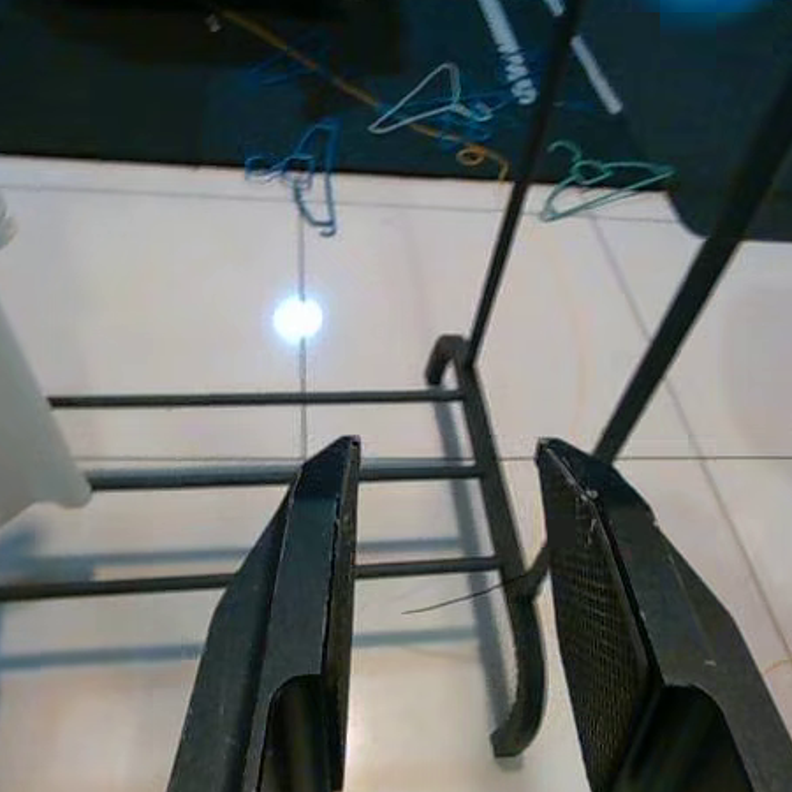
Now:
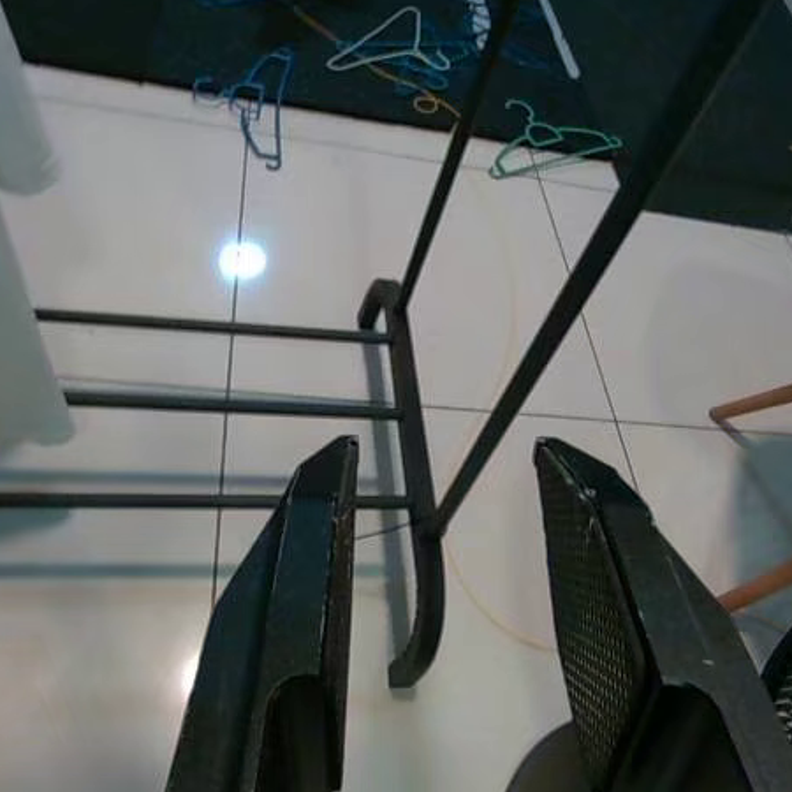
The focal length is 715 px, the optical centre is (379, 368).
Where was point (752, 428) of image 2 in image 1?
out of view
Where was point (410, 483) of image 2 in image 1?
[499, 543]
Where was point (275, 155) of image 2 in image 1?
[328, 222]
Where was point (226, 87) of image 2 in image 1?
[276, 161]
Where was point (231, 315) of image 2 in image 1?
[301, 386]
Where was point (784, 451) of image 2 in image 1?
out of view
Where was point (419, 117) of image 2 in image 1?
[465, 169]
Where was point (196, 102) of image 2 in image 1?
[248, 179]
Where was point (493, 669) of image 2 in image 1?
hidden
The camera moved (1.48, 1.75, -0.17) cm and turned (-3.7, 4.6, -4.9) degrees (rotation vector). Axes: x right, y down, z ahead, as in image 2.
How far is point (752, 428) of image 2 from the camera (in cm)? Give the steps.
In image 1: out of view, so can't triangulate
Depth ≈ 101.2 cm
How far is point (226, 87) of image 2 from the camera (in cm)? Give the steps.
In image 1: (276, 161)
Lens distortion: small
Corrected for the turn = (276, 161) rotated by (3.7, -4.6, 4.9) degrees = (235, 96)
Parallax in x = 235 − 226 = 9 px, too small to triangulate
Depth ≈ 115.7 cm
